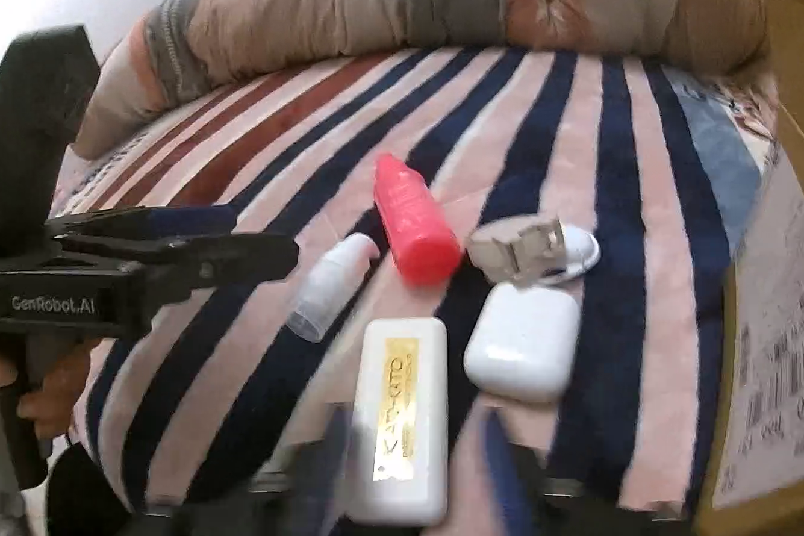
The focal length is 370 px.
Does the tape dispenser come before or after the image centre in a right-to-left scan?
before
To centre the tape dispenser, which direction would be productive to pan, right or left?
right
